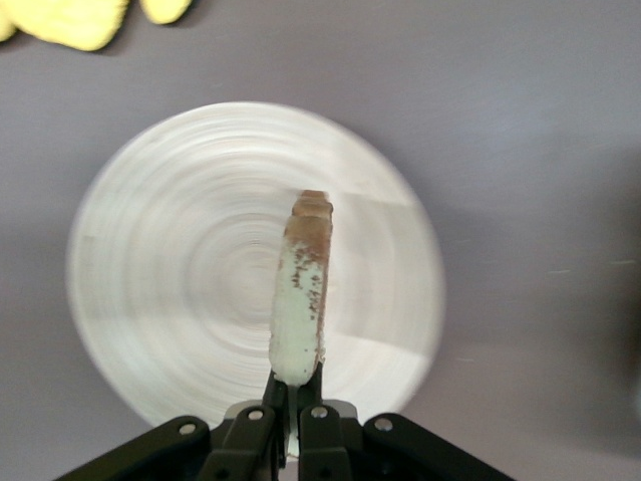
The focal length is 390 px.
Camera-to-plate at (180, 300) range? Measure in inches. 13.5 inches
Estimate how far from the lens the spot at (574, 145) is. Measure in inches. 11.8 inches
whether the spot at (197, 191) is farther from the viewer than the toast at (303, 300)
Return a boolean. true
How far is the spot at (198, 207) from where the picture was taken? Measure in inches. 12.6 inches
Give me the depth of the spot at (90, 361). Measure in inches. 15.1 inches
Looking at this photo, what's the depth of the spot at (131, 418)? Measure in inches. 15.5 inches
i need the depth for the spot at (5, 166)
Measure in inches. 13.8 inches
